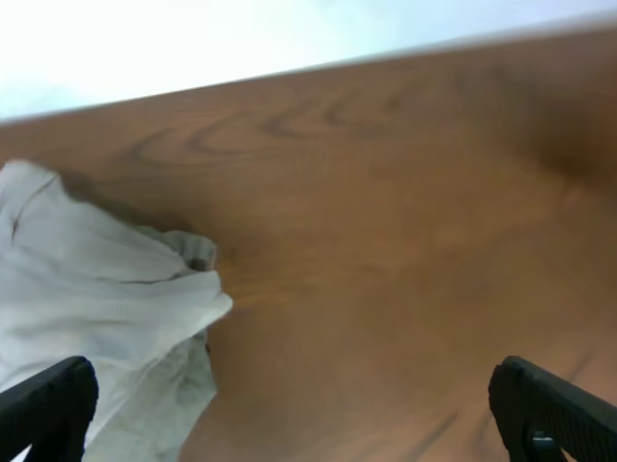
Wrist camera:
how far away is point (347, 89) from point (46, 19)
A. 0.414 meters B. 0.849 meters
A
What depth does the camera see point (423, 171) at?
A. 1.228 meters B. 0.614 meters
B
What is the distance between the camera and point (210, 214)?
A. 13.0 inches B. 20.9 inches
B
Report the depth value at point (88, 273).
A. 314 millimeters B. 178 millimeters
A
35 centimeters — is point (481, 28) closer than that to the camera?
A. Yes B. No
B
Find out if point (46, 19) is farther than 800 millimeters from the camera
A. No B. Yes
A
